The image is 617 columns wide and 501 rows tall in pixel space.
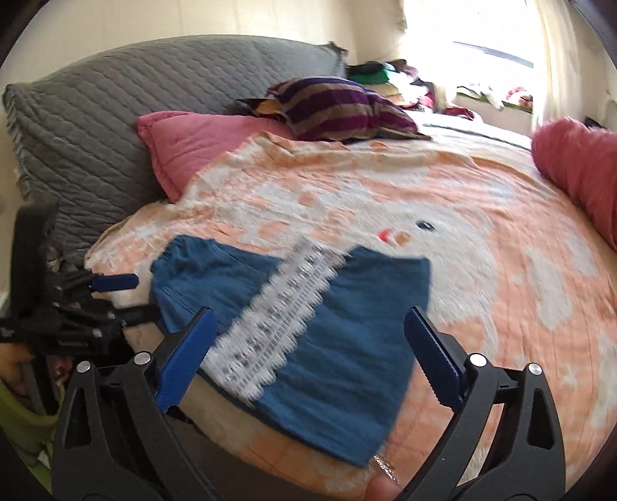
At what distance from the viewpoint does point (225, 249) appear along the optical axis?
32.6 centimetres

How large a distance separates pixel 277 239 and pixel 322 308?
174mm

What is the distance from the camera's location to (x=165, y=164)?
0.548 m

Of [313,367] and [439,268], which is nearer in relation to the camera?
[313,367]

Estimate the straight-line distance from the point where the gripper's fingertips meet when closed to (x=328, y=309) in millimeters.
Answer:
117

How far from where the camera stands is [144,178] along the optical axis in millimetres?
565

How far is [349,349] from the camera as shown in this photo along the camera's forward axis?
20.4cm

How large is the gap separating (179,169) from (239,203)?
22.9 centimetres

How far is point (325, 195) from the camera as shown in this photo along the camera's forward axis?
492 millimetres

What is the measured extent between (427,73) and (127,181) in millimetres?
2784

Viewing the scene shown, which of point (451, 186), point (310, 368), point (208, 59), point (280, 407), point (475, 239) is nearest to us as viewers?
point (280, 407)

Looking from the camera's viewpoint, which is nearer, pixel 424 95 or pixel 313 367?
pixel 313 367

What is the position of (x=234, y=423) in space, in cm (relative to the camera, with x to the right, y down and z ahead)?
(-7.0, 17.0, 17.2)

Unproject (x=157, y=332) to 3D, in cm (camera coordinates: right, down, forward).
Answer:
(-19.5, 11.2, 24.7)

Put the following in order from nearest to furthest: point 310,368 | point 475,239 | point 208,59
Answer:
point 310,368 < point 475,239 < point 208,59

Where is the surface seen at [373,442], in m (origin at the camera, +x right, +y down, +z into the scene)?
(0.051, 0.154, 0.132)

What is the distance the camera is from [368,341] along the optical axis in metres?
0.206

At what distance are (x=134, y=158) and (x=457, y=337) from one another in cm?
81.9

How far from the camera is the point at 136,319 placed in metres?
0.151

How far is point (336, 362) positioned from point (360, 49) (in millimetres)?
3115

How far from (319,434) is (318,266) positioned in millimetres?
183

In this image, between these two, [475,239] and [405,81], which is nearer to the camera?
[475,239]

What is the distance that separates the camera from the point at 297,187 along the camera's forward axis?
0.542 meters

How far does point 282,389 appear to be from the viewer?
0.577 feet

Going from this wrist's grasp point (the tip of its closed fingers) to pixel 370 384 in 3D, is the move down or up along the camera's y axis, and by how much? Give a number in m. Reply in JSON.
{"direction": "down", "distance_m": 0.082}

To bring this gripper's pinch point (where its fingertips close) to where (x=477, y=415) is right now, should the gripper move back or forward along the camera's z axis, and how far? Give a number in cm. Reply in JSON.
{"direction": "back", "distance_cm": 9.0}

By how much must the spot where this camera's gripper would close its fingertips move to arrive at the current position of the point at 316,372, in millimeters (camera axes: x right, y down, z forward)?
(6, 77, 61)
